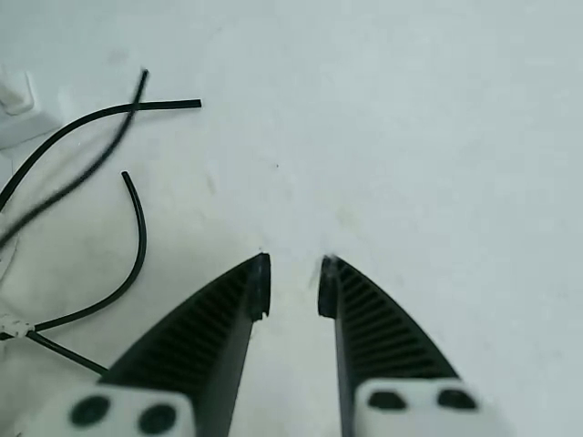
distance camera pixel <483, 179>
Measure in metres. Leave out the unit. 0.215
the camera and pixel <451, 223> more than 0.4 m apart? No.
depth from camera for pixel <301, 314>
Measure in metres. Leave out the unit. 0.208
From where this photo was taken, how far away is pixel <287, 299>? Measure in metres. Leave out the unit. 0.210
What is the direct line distance between pixel <483, 179> and pixel <71, 341>? Measure in metres. Leave out the unit. 0.230
